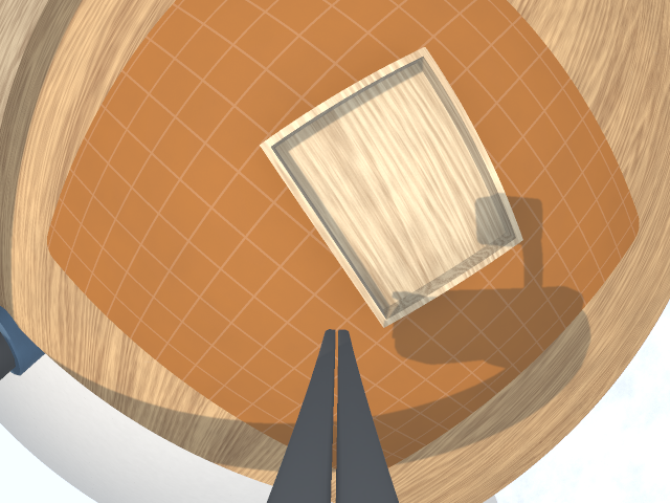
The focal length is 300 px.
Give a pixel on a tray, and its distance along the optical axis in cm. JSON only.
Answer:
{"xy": [398, 186], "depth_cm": 16.2}

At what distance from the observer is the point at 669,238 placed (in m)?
0.176

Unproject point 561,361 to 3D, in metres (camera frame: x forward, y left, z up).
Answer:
(0.210, -0.208, -0.100)

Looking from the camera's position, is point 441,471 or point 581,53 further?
point 441,471

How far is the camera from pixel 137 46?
0.445 feet

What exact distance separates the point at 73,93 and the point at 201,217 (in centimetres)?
14.9

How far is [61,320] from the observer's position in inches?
7.73

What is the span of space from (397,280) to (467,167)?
0.079 metres

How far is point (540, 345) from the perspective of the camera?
201 millimetres

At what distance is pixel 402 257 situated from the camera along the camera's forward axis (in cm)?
17.4

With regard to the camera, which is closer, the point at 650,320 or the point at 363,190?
the point at 363,190

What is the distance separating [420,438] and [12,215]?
1.426ft

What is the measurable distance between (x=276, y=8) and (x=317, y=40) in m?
0.033

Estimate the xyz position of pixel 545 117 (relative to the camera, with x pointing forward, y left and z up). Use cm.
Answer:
(15.0, -13.7, 8.7)

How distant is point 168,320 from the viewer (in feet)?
0.626

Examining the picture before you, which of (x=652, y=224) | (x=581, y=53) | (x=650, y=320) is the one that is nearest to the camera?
(x=581, y=53)

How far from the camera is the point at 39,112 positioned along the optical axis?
0.464 feet

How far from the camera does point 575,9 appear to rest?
12.2cm
